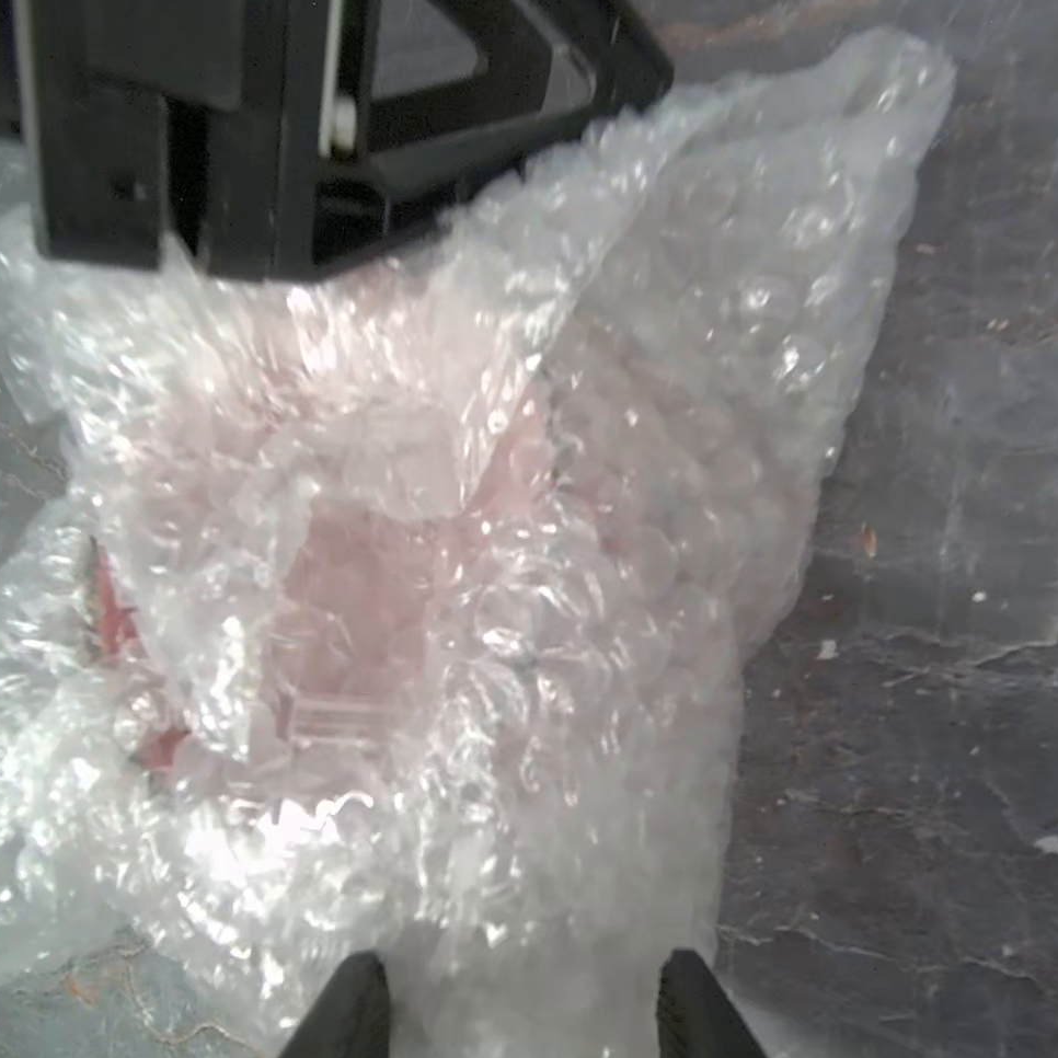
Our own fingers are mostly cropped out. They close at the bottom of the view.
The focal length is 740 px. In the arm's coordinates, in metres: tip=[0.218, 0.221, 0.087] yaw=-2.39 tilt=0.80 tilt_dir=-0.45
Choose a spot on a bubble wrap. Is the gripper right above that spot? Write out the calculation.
Bubble wrap: at (352, 519)
Spot straight below the gripper: (533, 1014)
Offset right in the image ≈ -0.020 m
Offset up in the image ≈ 0.060 m
Image right, in the arm's axes = (cos(yaw), sin(yaw)) = (cos(-2.39), sin(-2.39)) = (-0.731, -0.683)
Image up, in the arm's axes = (-sin(yaw), cos(yaw)) = (0.683, -0.731)
Move = offset right × image right + offset up × image up = -0.020 × (-0.731, -0.683) + 0.060 × (0.683, -0.731) = (0.056, -0.030) m
Goal = tip + move = (0.218, 0.221) + (0.056, -0.030) = (0.274, 0.191) m
Length of the move = √(0.056² + (-0.030)²) = 0.064 m
Lined up (within 0.02 m)? 0.064 ≥ 0.02, so no
